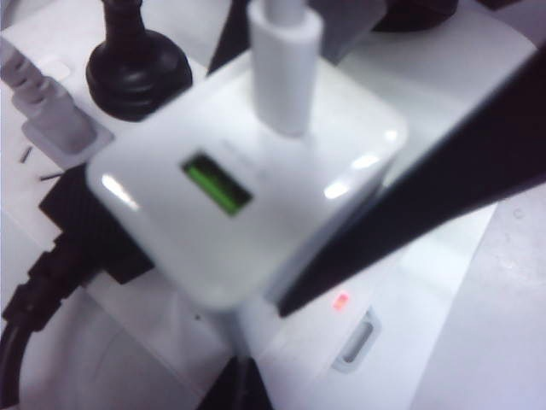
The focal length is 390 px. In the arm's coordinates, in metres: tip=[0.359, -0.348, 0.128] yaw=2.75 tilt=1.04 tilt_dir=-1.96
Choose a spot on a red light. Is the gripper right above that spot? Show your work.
Red light: at (342, 299)
Going straight down, the gripper lands at: (252, 382)
Error right in the image ≈ 0.032 m
Error up in the image ≈ 0.028 m
Image right, in the arm's axes = (cos(yaw), sin(yaw)) = (cos(2.75), sin(2.75)) = (-0.924, 0.382)
Image up, in the arm's axes = (-sin(yaw), cos(yaw)) = (-0.382, -0.924)
Move = error right × image right + error up × image up = 0.032 × (-0.924, 0.382) + 0.028 × (-0.382, -0.924) = (-0.040, -0.014) m
Goal = tip + move = (0.359, -0.348) + (-0.040, -0.014) = (0.319, -0.362) m
Length of the move = √((-0.040)² + (-0.014)²) = 0.042 m
Lined up (within 0.02 m)? 0.042 ≥ 0.02, so no
